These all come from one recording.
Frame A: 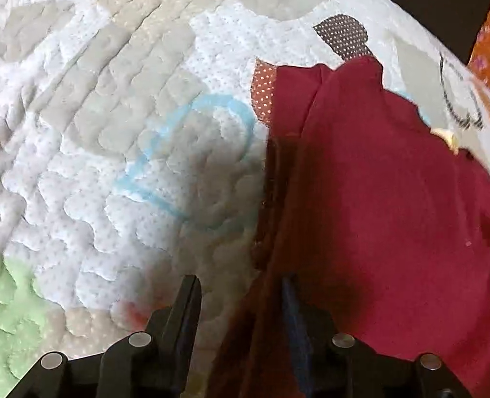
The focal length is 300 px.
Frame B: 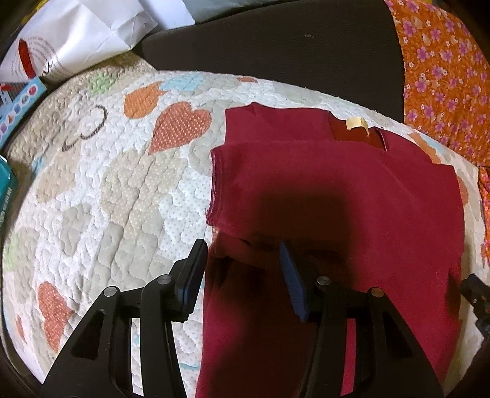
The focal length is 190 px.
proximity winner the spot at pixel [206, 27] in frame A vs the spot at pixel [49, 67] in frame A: spot at pixel [49, 67] in frame A
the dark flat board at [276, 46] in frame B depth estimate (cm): 25.9
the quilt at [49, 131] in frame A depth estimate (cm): 14.5
